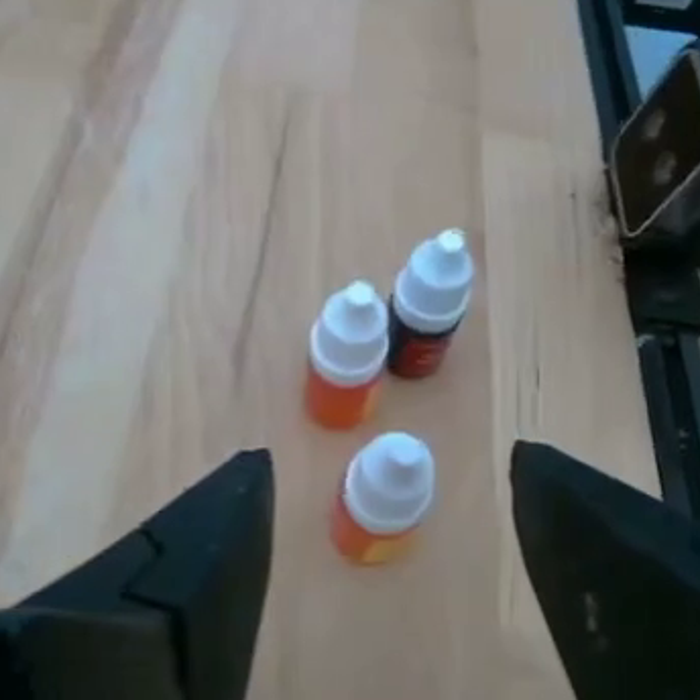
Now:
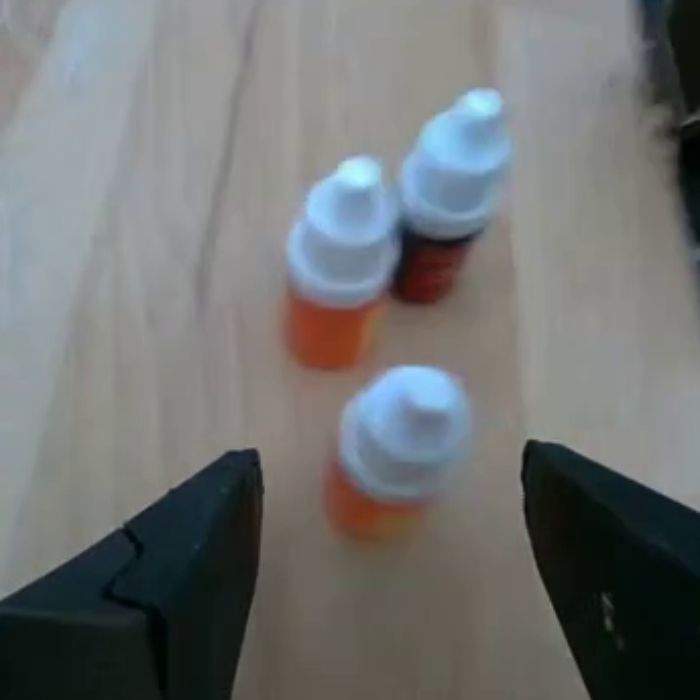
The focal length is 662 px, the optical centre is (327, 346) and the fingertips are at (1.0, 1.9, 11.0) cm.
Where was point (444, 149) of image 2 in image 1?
[426, 271]
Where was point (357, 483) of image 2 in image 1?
[356, 518]
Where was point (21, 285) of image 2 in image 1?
[101, 360]
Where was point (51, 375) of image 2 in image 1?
[124, 431]
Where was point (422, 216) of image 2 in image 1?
[411, 317]
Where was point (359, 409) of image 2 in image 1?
[360, 461]
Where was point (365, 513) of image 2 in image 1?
[361, 542]
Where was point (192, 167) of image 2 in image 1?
[234, 267]
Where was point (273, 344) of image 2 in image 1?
[296, 408]
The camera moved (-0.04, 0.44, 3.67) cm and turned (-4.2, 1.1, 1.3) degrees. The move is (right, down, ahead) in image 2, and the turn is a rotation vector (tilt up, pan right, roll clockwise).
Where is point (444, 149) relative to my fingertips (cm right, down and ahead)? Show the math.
Match in image 1: (426, 271)
Lens distortion: small
Corrected for the turn = (426, 271) rotated by (4.2, -1.1, -1.3) degrees = (412, 220)
Shift in y = 220 - 149 = 71 px
Pixels from centre = 220 - 346 = -126 px
Depth = (focal length * move down - pixels from centre * move ahead) / shift = (662 * 0.44 - (-126) * 3.67) / 71 = (291.28 - (-462.42)) / 71 = 753.7 / 71 = 10.6 cm
Right of the camera = (x - centre x) * depth / focal length = (444 - 327) * 10.6 / 662 = 1.9 cm
Down from the camera = (y - centre y) * depth / focal length = (149 - 346) * 10.6 / 662 = -3.2 cm
Offset = (right, down, depth) - fingertips = (1.9, -3.2, 10.6) - (1.0, 1.9, 11.0) = (0.9, -5.1, -0.4) cm
Is that point where the fingertips would close? no
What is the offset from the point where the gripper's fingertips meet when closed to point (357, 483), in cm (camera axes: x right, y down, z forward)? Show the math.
Match in image 1: (356, 518)
Lens distortion: small, but the point shifts too little to triangulate reliably
Estimated depth: about 9.4 cm
Right of the camera = (x - centre x) * depth / focal length = (357 - 327) * 9.4 / 662 = 0.4 cm
Down from the camera = (y - centre y) * depth / focal length = (483 - 346) * 9.4 / 662 = 1.9 cm
Offset = (right, down, depth) - fingertips = (0.4, 1.9, 9.4) - (1.0, 1.9, 11.0) = (-0.6, 0.0, -1.6) cm
Is that point where the fingertips would close? yes
